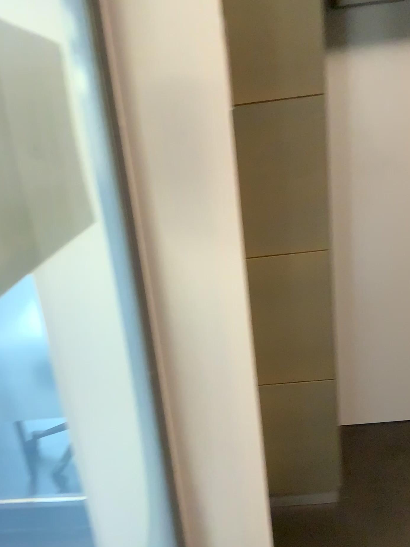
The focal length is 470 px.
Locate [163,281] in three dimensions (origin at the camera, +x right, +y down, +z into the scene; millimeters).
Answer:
(-109, 21, 1244)

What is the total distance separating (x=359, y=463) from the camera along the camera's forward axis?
216cm

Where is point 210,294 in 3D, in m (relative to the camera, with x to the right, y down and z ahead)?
(0.01, 0.06, 1.26)

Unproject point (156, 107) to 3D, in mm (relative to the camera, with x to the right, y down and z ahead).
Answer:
(-113, -391, 1111)

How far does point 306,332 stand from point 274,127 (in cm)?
74

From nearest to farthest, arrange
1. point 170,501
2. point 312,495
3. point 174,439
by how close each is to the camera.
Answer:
point 174,439 → point 170,501 → point 312,495

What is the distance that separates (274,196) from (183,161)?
532mm

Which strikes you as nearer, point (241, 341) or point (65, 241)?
point (65, 241)

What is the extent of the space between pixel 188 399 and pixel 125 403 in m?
0.58

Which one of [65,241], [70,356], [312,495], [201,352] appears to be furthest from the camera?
[312,495]

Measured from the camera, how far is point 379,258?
2.16 m

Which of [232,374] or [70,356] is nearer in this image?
[70,356]

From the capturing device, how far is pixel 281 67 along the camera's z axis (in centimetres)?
147

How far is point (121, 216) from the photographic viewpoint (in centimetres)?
118

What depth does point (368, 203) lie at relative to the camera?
6.87 feet

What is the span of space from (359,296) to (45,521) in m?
1.67

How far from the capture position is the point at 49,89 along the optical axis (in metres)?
0.92

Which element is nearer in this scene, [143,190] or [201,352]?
[143,190]

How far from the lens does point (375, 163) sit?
6.68 ft

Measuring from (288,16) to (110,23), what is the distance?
647 mm

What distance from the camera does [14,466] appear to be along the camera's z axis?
212 cm

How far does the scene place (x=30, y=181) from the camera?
0.75 meters

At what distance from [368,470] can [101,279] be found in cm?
176
